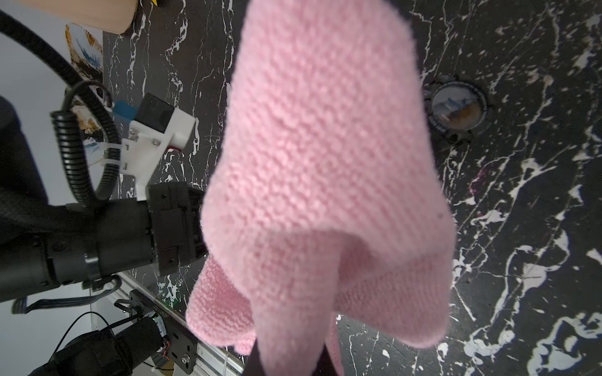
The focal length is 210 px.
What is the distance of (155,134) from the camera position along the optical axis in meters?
0.177

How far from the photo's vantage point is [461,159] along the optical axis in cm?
17.9

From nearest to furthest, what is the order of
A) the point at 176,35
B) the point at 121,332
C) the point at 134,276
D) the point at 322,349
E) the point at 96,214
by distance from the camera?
the point at 322,349 → the point at 96,214 → the point at 176,35 → the point at 121,332 → the point at 134,276

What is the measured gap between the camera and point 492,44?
164 millimetres

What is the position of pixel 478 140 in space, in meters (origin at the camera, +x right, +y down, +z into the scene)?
(0.152, -0.038, 0.173)

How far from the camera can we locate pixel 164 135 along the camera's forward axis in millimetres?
180

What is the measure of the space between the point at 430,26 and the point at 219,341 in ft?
0.844

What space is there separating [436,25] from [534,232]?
0.572 ft

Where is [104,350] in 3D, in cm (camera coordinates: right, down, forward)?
(-28.1, 22.3, 31.3)

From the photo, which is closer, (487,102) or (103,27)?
(487,102)

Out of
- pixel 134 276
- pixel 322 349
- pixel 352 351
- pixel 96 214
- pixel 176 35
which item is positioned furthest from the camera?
pixel 134 276

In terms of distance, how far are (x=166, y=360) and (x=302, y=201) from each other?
0.522 metres

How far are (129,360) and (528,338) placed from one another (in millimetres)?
504

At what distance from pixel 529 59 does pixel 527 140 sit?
0.182 feet

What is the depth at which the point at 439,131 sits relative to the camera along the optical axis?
18.4cm

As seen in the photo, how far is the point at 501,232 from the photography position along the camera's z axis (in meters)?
0.172

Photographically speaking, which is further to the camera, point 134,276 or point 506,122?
point 134,276

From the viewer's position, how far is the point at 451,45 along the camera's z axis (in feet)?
0.575

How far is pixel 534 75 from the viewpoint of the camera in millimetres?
155

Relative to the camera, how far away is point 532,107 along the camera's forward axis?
15.7cm

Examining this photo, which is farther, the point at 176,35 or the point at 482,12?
the point at 176,35

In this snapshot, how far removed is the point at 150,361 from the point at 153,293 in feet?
0.381

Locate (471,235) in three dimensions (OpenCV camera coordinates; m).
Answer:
(0.153, 0.036, 0.181)
